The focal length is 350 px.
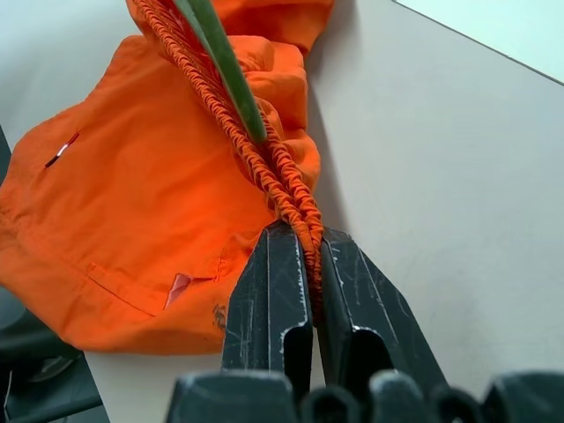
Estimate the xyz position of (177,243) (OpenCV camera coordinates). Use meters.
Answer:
(-0.059, 0.019, 0.205)

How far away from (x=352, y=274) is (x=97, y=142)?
0.245 m

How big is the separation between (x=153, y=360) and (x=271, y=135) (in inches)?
6.15

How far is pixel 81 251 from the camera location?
0.217 meters

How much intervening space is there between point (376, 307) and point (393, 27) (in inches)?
11.18

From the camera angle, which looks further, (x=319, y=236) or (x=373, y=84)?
(x=373, y=84)

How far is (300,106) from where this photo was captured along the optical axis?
181mm

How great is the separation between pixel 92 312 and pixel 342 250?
175 millimetres

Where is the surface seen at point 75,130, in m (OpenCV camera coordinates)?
(-0.152, -0.060, 0.260)

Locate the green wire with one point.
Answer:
(226,66)

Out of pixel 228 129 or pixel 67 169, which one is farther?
pixel 67 169

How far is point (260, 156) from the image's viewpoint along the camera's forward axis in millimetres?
93

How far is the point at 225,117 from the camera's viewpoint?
0.327ft

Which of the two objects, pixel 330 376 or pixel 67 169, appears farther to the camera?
pixel 67 169

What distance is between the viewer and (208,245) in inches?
7.78

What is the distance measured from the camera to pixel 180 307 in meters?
0.169

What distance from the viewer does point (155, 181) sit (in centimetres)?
23.4

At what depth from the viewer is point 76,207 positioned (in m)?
0.236
